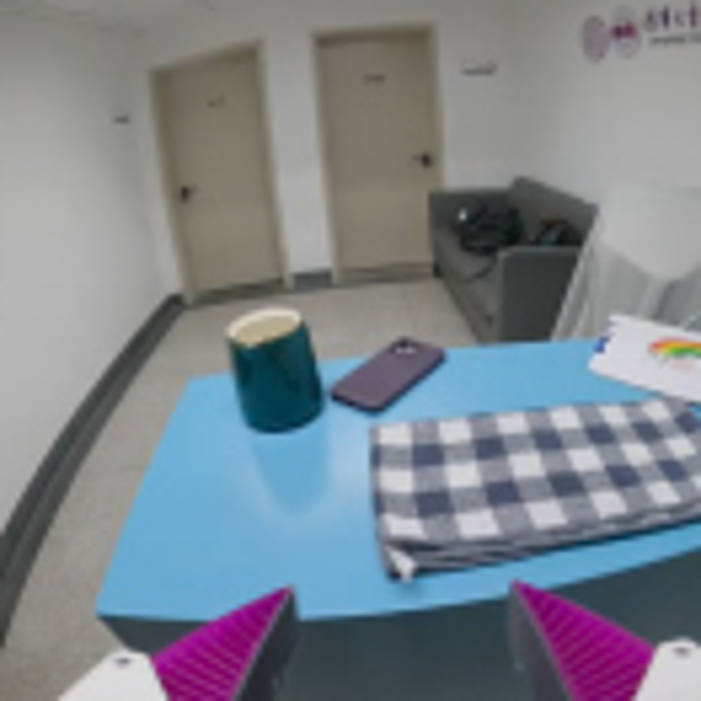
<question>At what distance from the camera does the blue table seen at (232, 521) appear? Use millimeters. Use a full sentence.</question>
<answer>The blue table seen at (232, 521) sits 414mm from the camera.</answer>
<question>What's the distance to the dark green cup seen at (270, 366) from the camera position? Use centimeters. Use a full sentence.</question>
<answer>Seen from the camera, the dark green cup seen at (270, 366) lies at a depth of 50.4cm.</answer>
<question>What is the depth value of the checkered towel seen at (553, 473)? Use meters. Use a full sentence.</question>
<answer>The camera sees the checkered towel seen at (553, 473) at a depth of 0.403m.</answer>
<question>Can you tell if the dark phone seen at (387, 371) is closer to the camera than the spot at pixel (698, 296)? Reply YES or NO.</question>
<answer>YES</answer>
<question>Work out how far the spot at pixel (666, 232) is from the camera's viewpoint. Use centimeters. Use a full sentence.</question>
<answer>The spot at pixel (666, 232) is at a depth of 97.0cm.</answer>
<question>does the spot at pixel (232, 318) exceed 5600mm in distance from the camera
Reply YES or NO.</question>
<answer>NO</answer>
